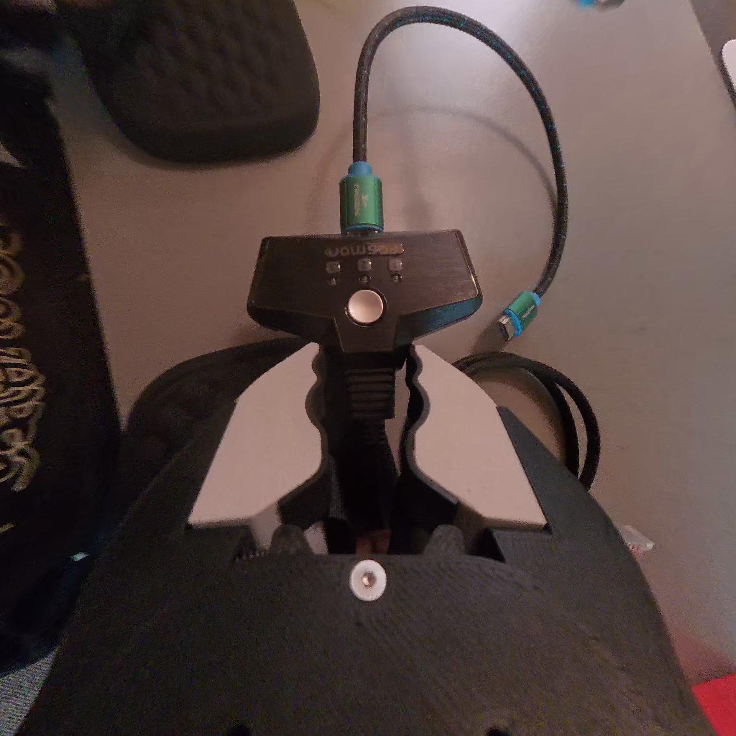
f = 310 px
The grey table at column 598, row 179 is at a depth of 25.5 centimeters.
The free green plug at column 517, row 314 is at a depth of 19.7 centimeters.
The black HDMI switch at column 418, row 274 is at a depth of 13.2 centimeters.
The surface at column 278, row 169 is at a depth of 19.8 centimeters.
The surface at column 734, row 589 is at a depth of 21.9 centimeters.
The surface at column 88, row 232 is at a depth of 16.9 centimeters.
